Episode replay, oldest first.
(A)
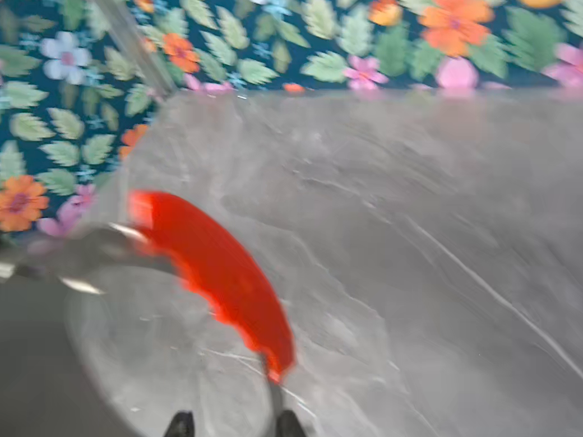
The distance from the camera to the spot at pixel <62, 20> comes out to 64.1 centimeters.
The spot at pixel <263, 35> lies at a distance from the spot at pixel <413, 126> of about 28.0 centimeters.
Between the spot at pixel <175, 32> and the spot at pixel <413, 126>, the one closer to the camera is the spot at pixel <413, 126>.
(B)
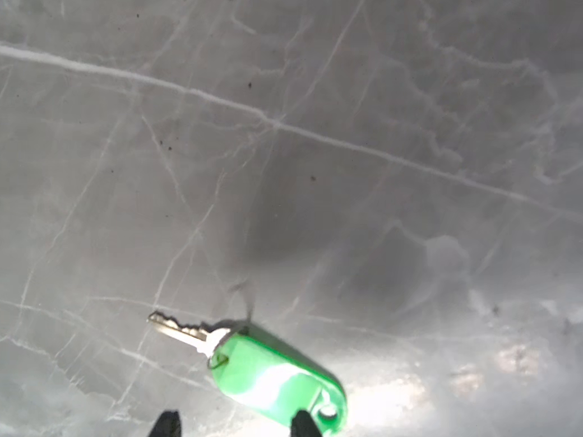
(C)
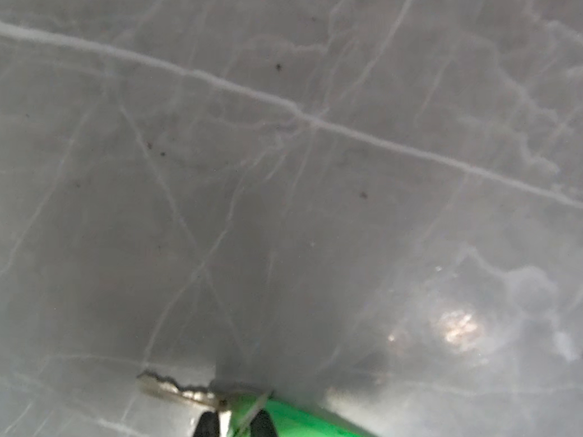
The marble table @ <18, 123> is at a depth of 8.5 centimeters.
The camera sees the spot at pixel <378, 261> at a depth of 9.7 centimeters.
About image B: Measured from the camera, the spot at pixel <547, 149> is 11.6 centimeters away.
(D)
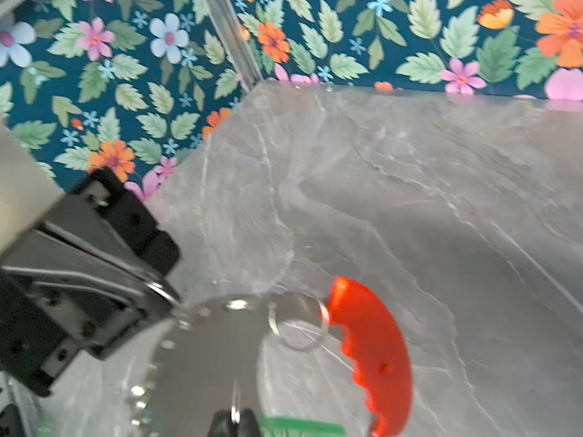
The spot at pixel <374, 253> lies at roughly 46.4 centimeters from the camera.
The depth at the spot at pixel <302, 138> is 65.9 centimeters.
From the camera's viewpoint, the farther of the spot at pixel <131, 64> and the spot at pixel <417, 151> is the spot at pixel <131, 64>.
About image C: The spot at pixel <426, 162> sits 9.3 centimeters from the camera.
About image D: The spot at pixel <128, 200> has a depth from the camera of 20.3 centimeters.
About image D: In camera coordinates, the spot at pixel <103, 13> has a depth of 64.6 centimeters.
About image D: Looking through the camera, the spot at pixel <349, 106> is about 66.8 centimeters away.
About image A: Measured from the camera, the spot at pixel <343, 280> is 41.1 centimeters away.
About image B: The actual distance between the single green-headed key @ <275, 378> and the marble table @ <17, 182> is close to 12.0 centimeters.
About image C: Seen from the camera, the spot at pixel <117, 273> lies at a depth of 9.4 centimeters.
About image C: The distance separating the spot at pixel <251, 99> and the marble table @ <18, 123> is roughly 5.9 centimeters.
